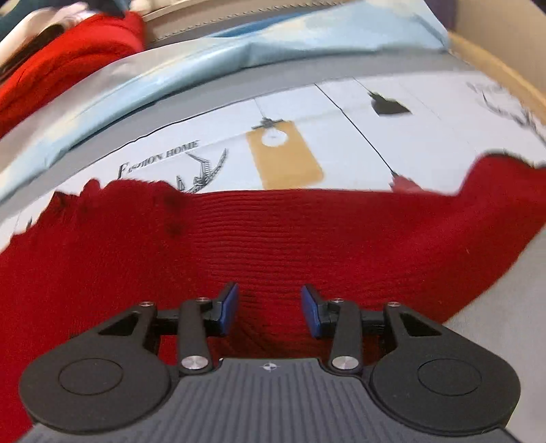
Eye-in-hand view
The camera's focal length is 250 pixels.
Input: Distance of the red knitted sweater at (273, 239) from the lens? A rough figure will do.
Output: 157 mm
Input: Need depth of the light blue sheet at (239, 51) from the camera. A rough figure will do.
Output: 385 mm
Input: How far does the camera sit from the white cloth at (358, 112)? A rough figure will do.
Output: 283 mm
Input: Depth estimate for the spot at pixel (113, 309), please. A rough figure will do.
Output: 136 mm
